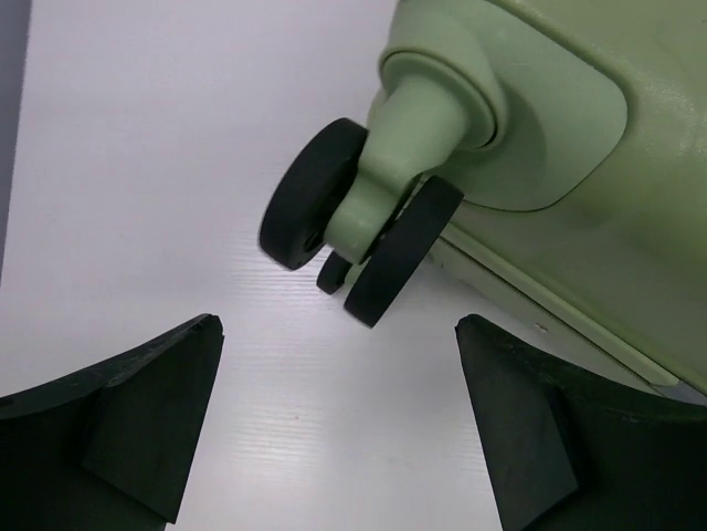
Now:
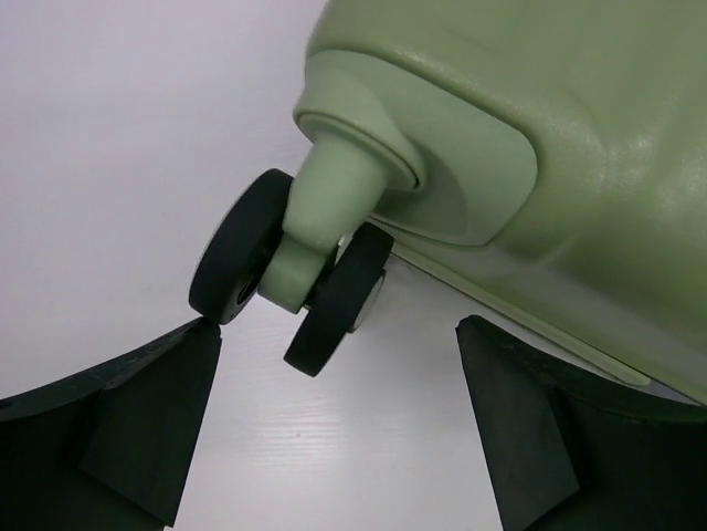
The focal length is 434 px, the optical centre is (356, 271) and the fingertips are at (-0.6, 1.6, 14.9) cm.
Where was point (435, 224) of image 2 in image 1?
[498, 189]
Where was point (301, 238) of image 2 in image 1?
[377, 171]
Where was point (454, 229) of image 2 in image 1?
[520, 191]
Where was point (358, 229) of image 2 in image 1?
[427, 181]
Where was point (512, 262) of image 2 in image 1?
[570, 230]
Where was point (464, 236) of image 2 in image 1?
[529, 198]
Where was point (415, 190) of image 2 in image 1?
[487, 148]
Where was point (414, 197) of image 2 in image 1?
[480, 159]
